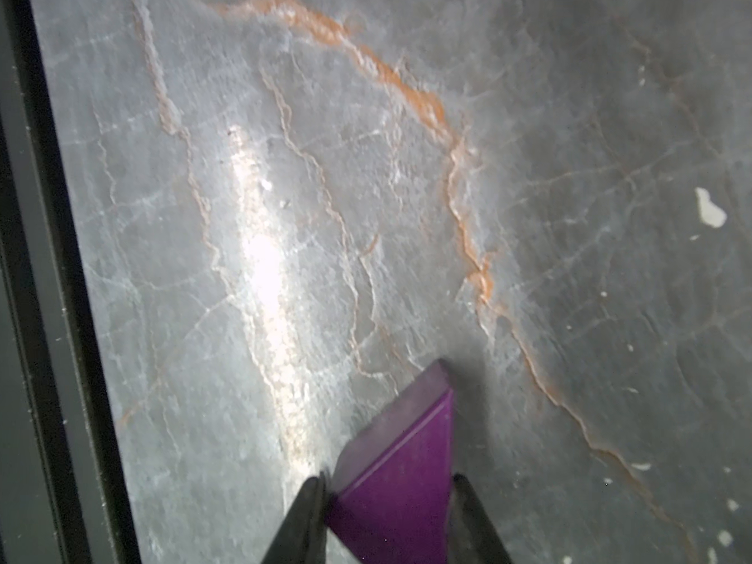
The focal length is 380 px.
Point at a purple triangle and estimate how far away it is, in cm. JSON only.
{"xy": [386, 518], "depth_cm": 8.5}
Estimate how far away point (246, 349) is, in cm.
11.6
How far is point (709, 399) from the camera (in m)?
0.107
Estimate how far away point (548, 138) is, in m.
0.108
